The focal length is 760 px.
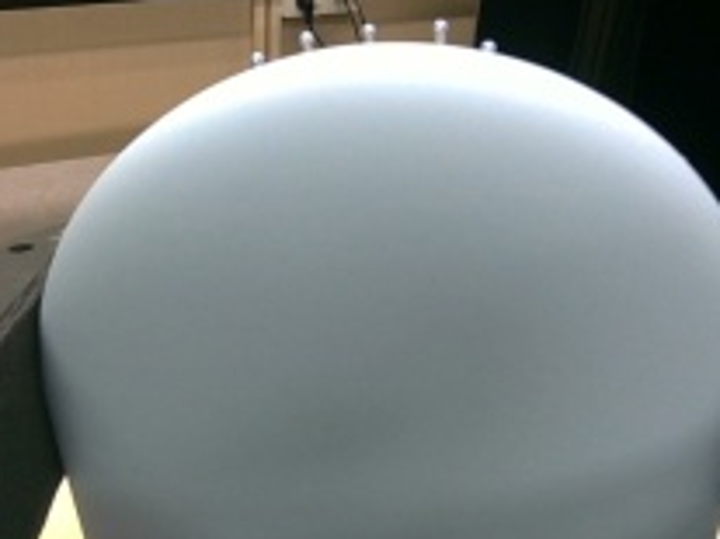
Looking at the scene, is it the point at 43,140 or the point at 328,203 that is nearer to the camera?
the point at 328,203

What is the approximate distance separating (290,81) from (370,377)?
0.03m

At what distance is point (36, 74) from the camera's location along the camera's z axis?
1.43 meters

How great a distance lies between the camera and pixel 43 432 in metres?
0.08

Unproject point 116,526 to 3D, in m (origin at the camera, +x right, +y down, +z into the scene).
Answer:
(-0.025, 0.026, 0.078)

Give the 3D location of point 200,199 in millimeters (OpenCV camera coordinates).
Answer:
(-15, -7, 71)

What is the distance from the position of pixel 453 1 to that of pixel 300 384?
180.4cm

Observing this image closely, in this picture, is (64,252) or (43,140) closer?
(64,252)

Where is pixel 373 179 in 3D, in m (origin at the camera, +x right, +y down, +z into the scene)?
(0.001, -0.008, 0.070)

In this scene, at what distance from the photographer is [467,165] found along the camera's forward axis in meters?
0.07

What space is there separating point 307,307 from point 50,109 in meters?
1.58

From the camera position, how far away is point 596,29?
51.33 inches

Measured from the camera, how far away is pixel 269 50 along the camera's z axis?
158.3cm

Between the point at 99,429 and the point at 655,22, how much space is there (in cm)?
138.4

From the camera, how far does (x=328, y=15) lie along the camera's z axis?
5.260 ft

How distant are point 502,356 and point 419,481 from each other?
0.01m

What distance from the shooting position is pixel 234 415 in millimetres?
71

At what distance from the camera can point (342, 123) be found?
0.07 m

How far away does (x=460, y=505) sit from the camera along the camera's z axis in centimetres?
7.1

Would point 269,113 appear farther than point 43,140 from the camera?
No
